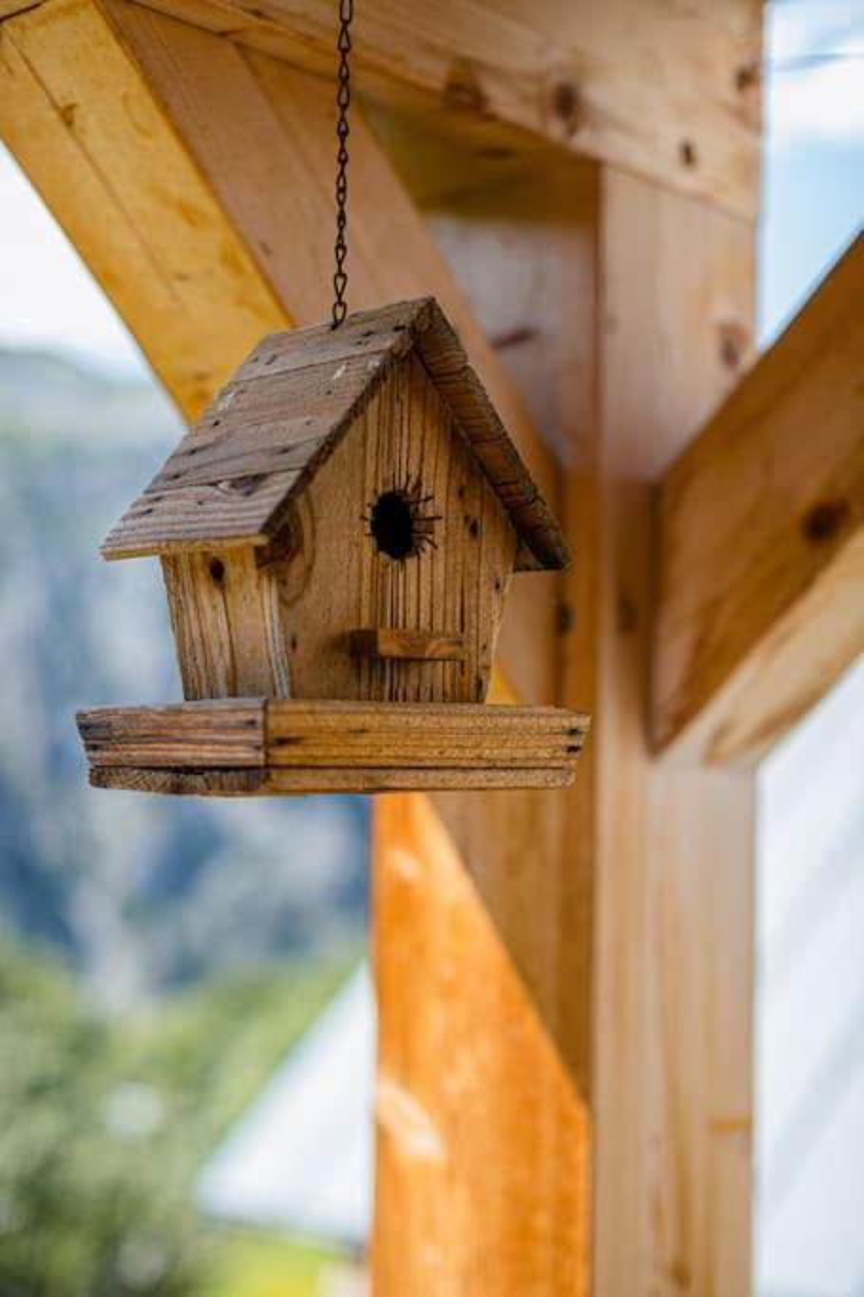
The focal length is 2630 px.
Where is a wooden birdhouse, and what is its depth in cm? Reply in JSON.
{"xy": [346, 526], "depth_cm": 122.1}
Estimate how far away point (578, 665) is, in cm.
157.4
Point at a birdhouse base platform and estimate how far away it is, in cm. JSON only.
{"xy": [329, 745], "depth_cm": 114.8}
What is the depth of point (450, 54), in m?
1.488
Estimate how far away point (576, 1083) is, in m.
1.563
